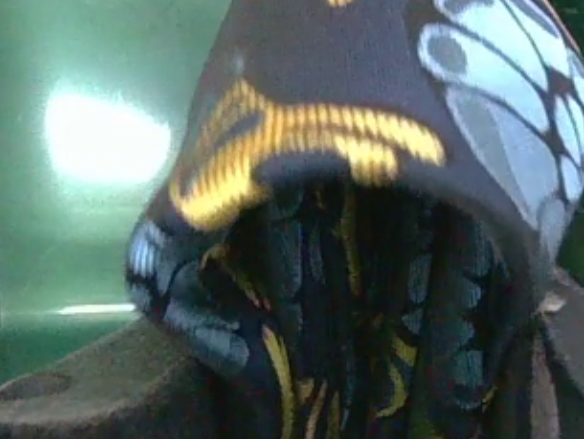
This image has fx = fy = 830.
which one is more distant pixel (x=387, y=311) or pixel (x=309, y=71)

pixel (x=387, y=311)

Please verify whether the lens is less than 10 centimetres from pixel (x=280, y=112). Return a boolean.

true

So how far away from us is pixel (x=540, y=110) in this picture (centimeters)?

8.0 centimetres

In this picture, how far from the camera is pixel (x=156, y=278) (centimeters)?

7.6 centimetres

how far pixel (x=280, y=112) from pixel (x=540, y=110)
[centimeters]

2.8 centimetres

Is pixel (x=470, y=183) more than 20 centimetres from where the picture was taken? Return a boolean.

false

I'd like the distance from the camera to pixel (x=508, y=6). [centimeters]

8.1 centimetres

